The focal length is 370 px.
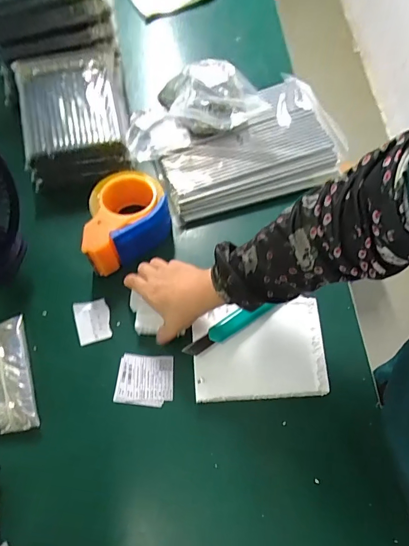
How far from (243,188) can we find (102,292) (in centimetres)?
26.3

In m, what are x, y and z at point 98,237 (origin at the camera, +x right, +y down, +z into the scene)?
(-0.135, -0.029, 0.516)

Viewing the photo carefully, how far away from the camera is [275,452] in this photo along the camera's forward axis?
0.406 metres

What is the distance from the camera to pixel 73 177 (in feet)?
2.096

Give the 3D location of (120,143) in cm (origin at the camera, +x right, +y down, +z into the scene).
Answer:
(-11.8, -16.1, 61.4)

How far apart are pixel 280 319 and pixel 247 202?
201mm

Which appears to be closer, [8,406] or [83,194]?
[8,406]

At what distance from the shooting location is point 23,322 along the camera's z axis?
520 millimetres

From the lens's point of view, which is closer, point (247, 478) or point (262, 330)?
point (247, 478)

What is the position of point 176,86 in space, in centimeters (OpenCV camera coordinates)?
(-4.0, -25.0, 66.9)

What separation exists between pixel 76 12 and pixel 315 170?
1.365 feet

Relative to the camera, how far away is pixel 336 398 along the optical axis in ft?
1.467

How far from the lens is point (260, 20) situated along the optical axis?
823 millimetres

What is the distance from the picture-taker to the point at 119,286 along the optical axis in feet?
1.794

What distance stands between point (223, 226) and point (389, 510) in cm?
45.3

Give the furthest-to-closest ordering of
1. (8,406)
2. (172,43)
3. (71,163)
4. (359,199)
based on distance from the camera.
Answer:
(172,43) > (71,163) > (8,406) > (359,199)

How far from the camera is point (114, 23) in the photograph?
0.712 meters

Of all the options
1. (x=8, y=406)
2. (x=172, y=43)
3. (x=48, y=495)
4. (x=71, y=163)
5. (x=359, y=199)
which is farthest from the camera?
(x=172, y=43)

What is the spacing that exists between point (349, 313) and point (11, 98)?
0.648 meters

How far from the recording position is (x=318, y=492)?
0.383m

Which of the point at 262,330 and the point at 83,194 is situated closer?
the point at 262,330

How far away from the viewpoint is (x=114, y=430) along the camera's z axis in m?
0.435
